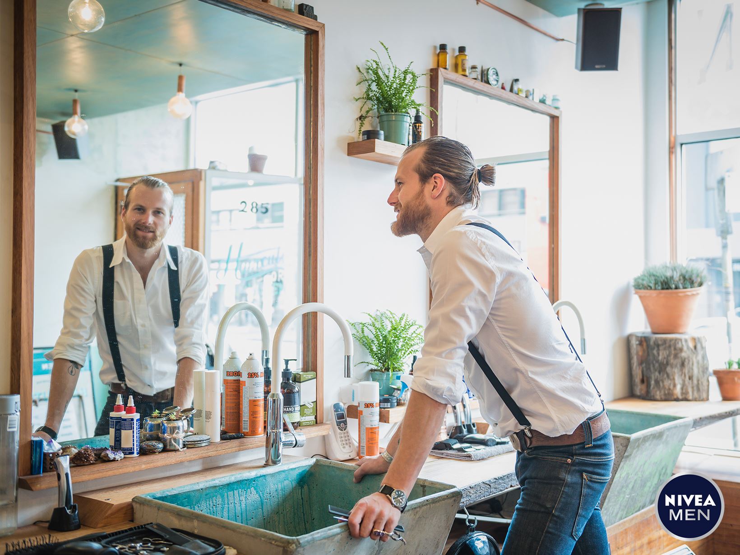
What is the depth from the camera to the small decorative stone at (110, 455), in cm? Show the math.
Edge pixels: (99, 456), (124, 454)
Actual size parallel to the image plane ≈ 6.2 cm
Size in the image = √((124 - 99)² + (456 - 454)²) = 25 px
Focal length ≈ 730 px
Distance = focal length × actual size / size in the image = 730 × 6.2 / 25 = 181.0 cm
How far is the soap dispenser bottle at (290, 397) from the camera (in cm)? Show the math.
Edge pixels: (288, 359), (294, 428)
Actual size parallel to the image plane ≈ 22.0 cm
Size in the image = √((294 - 288)² + (428 - 359)²) = 69 px
Distance = focal length × actual size / size in the image = 730 × 22.0 / 69 = 232.8 cm
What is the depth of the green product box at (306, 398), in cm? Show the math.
Edge pixels: (304, 371), (304, 425)
Actual size parallel to the image plane ≈ 17.7 cm
Size in the image = 425 - 371 = 54 px
Distance = focal length × actual size / size in the image = 730 × 17.7 / 54 = 239.3 cm
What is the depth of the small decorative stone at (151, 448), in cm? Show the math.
Edge pixels: (139, 448), (163, 446)
Actual size parallel to the image plane ≈ 6.5 cm
Size in the image = √((163 - 139)² + (448 - 446)²) = 24 px
Distance = focal length × actual size / size in the image = 730 × 6.5 / 24 = 197.7 cm
